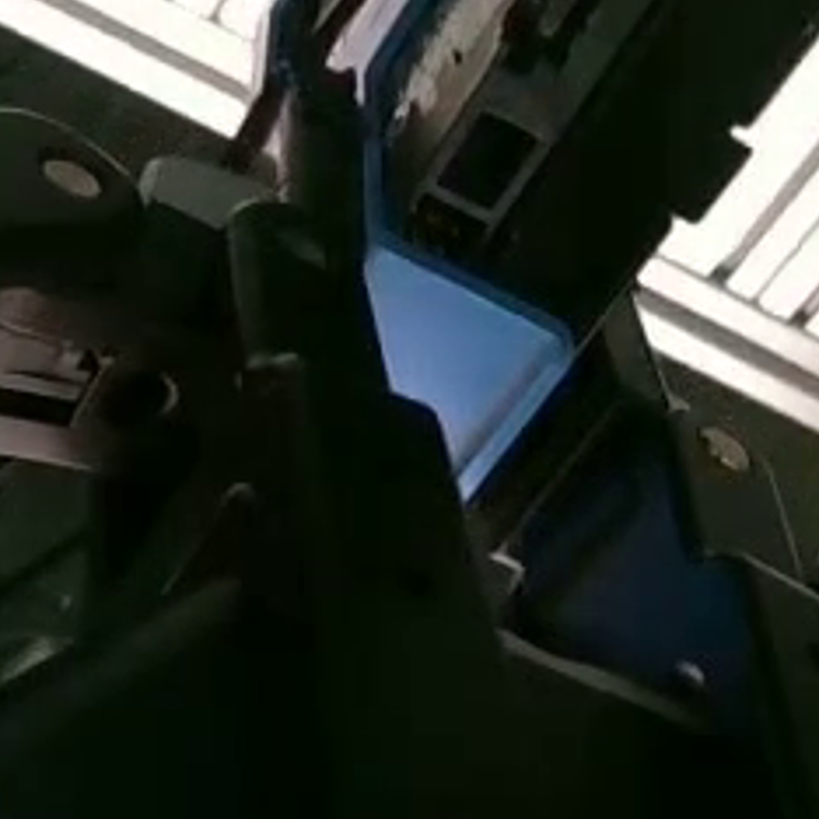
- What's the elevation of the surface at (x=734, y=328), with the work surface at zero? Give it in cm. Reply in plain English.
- Measured up from the work surface, the surface at (x=734, y=328) is at 0.0 centimetres.
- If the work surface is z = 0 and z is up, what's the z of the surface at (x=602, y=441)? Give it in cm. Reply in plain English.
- Relative to the work surface, the height of the surface at (x=602, y=441) is 36.3 centimetres.
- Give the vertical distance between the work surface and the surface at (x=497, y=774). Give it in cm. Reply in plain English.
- Relative to the work surface, the height of the surface at (x=497, y=774) is 41.9 centimetres.
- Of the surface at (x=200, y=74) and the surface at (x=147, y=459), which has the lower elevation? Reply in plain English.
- Of the surface at (x=200, y=74) and the surface at (x=147, y=459), the surface at (x=200, y=74) is lower.
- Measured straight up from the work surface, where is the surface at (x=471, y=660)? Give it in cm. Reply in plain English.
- Relative to the work surface, the height of the surface at (x=471, y=660) is 41.1 centimetres.
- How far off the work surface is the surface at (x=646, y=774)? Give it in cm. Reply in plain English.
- The surface at (x=646, y=774) is 40.9 centimetres above the work surface.
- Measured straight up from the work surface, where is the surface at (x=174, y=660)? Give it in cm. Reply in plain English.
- Relative to the work surface, the height of the surface at (x=174, y=660) is 41.1 centimetres.
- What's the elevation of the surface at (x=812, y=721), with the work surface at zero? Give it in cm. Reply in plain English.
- The surface at (x=812, y=721) is 40.7 centimetres above the work surface.
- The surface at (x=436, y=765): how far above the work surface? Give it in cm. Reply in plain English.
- The surface at (x=436, y=765) is 42.0 centimetres above the work surface.
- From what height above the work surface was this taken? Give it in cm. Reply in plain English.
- The lens's height over the work surface is 46.8 centimetres.
